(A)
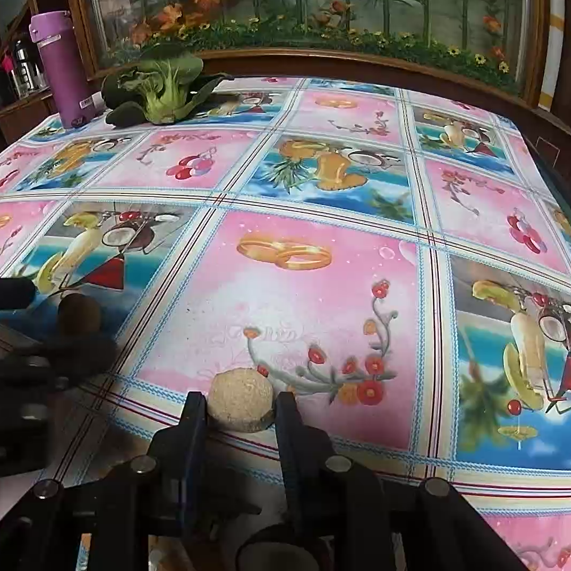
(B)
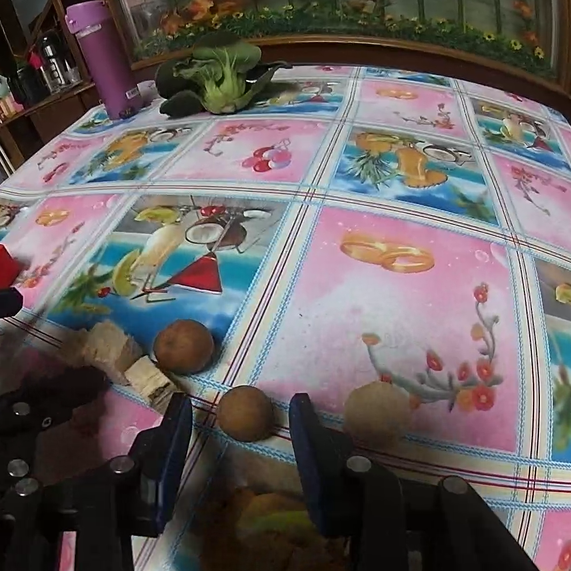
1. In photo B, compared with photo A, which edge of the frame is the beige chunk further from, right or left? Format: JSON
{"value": "left"}
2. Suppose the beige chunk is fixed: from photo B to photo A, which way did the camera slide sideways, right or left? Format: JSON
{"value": "right"}
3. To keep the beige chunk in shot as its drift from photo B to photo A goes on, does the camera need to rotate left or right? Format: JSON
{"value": "left"}
